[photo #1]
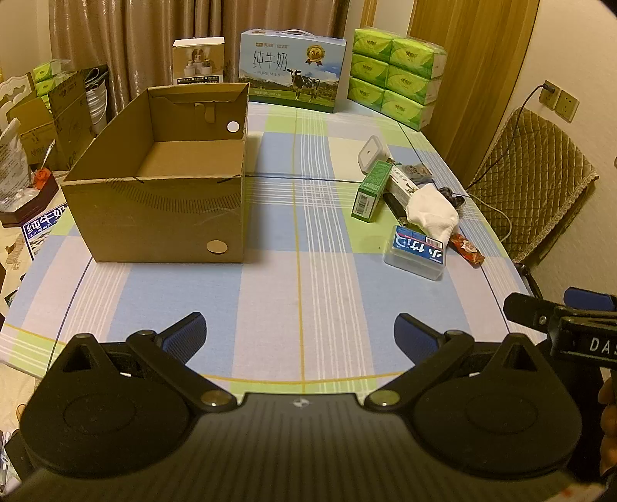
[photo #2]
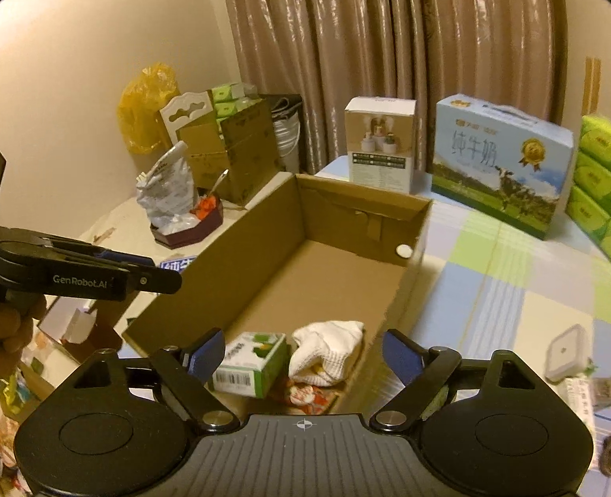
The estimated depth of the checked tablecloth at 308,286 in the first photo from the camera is 34.6 cm.
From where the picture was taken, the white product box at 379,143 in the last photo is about 53.6 cm away.
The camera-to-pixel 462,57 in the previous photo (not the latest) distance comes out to 68.9 cm.
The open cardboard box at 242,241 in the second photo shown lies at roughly 38.1 cm from the camera.
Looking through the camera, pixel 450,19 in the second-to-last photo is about 59.5 cm away.
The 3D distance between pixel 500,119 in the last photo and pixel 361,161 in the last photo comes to 29.2 cm.
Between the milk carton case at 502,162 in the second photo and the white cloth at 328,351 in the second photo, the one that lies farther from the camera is the milk carton case.
